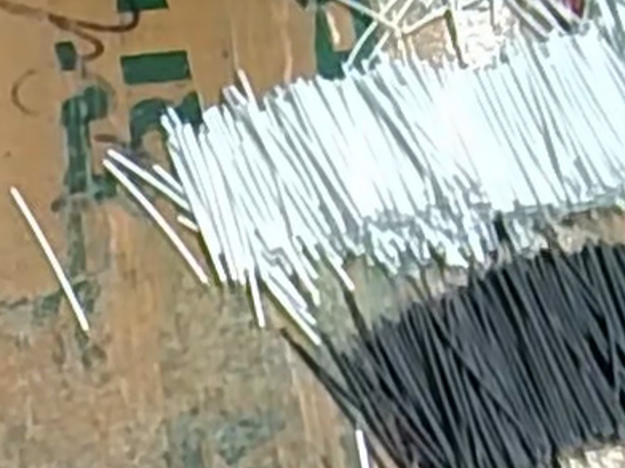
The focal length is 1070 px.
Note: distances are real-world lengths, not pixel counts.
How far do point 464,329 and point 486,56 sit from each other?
0.278 ft

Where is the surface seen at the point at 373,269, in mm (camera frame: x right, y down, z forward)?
(15, 9, 271)

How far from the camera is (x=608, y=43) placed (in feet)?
0.970

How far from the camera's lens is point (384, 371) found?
25.7cm

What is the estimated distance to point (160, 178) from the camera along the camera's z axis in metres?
0.282

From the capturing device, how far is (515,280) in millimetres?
263

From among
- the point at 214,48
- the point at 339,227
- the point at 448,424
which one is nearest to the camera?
the point at 448,424

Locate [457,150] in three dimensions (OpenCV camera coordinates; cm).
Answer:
(3.8, -2.2, 27.9)

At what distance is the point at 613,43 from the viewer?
11.63 inches

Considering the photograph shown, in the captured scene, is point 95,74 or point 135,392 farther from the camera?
point 95,74

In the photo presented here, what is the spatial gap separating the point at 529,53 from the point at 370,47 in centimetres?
4.4

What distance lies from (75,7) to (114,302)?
0.306 feet

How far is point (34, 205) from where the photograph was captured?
0.915 feet

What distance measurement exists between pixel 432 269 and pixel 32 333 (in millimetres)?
101

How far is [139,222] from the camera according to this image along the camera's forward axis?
27.7cm

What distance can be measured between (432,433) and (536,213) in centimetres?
6.5

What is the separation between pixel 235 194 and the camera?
27.9 cm

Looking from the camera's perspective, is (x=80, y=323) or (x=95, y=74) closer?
(x=80, y=323)

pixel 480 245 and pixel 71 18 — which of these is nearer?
pixel 480 245

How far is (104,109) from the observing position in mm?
292

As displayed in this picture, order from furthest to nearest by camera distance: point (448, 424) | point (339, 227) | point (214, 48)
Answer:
point (214, 48), point (339, 227), point (448, 424)

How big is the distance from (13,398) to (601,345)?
140 millimetres

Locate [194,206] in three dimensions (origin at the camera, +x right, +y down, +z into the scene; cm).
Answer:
(-3.1, -0.7, 27.8)
